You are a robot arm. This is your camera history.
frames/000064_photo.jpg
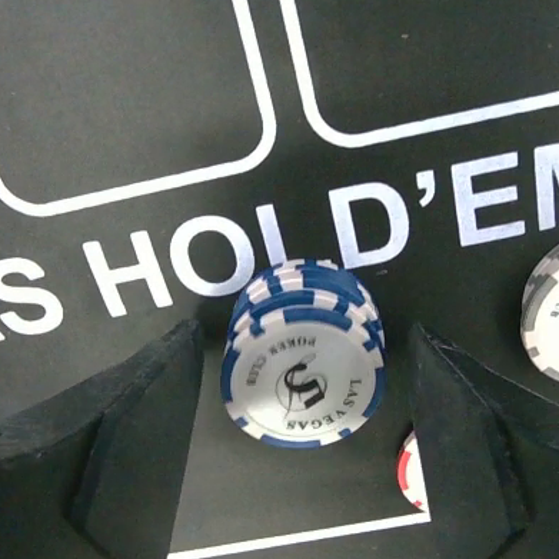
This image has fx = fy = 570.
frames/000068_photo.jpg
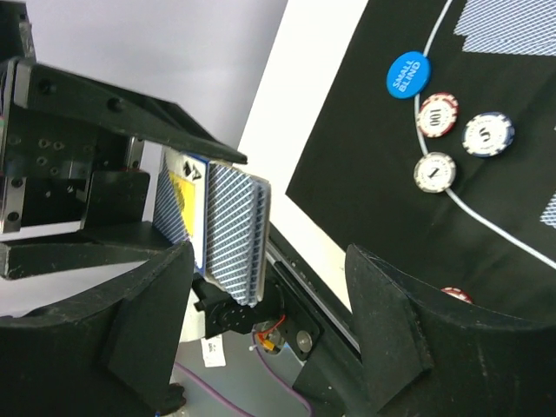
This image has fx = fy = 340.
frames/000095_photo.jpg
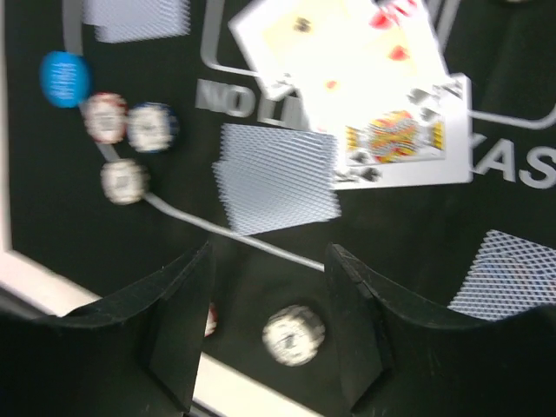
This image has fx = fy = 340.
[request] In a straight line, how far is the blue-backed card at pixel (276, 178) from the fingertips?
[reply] 11.5 centimetres
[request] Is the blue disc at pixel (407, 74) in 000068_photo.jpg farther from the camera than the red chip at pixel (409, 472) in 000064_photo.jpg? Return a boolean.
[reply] true
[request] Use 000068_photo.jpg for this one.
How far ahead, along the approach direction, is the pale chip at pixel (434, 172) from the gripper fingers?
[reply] 16.3 centimetres
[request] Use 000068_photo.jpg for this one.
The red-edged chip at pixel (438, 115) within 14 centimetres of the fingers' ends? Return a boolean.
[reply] false
